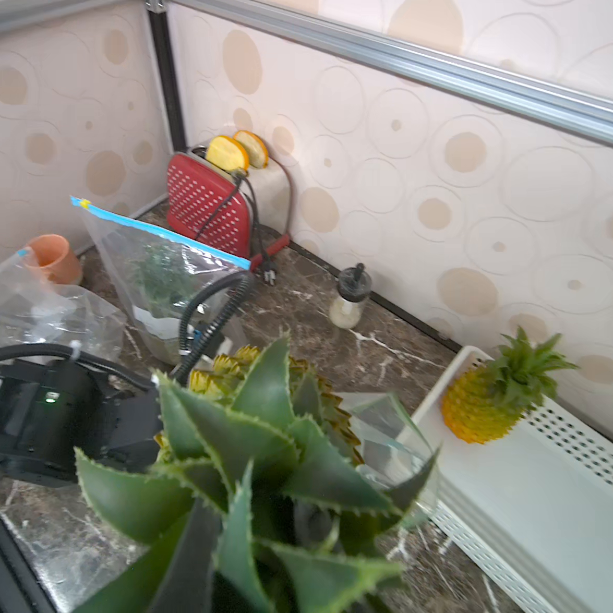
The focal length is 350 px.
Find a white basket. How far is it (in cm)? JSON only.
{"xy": [572, 525], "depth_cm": 52.2}
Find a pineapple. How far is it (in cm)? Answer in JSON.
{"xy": [492, 396], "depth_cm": 50.4}
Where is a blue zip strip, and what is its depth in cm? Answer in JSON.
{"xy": [120, 218], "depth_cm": 46.4}
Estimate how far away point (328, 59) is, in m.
0.58
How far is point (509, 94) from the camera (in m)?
0.43
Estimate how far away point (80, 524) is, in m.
0.52
